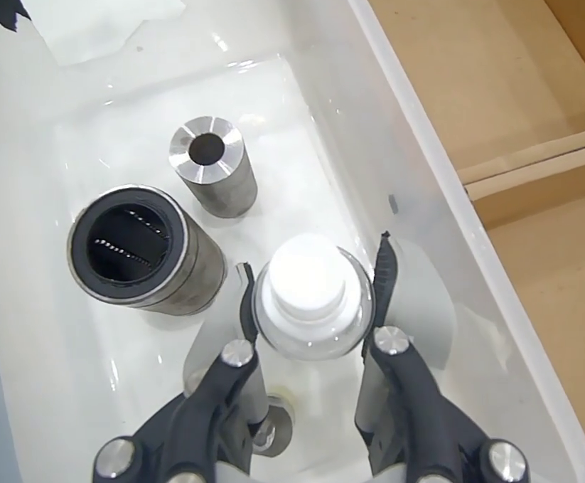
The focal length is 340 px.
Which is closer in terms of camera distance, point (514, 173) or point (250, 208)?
point (514, 173)

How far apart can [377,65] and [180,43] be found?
0.148 m

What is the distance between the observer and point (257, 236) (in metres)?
0.218

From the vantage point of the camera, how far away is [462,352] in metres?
0.140

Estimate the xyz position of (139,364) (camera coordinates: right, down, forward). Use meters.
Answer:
(-0.089, 0.071, 0.199)

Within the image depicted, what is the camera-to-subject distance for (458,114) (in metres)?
0.230

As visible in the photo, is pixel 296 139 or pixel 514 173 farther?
pixel 296 139

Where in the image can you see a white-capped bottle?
[307,293]

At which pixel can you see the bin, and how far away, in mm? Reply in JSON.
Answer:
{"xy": [452, 210], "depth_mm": 116}

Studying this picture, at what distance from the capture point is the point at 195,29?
219 mm

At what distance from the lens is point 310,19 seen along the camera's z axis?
0.190 meters

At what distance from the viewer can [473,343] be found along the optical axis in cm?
12.7

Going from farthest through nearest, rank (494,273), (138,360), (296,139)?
(296,139) > (138,360) > (494,273)

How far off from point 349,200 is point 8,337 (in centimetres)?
21.9

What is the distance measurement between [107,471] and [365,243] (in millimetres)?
172

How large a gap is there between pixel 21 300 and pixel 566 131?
375mm

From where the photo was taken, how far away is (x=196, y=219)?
0.730 ft

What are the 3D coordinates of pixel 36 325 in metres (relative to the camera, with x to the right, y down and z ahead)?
(-0.151, 0.049, 0.207)

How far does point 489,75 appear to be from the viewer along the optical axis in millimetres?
237
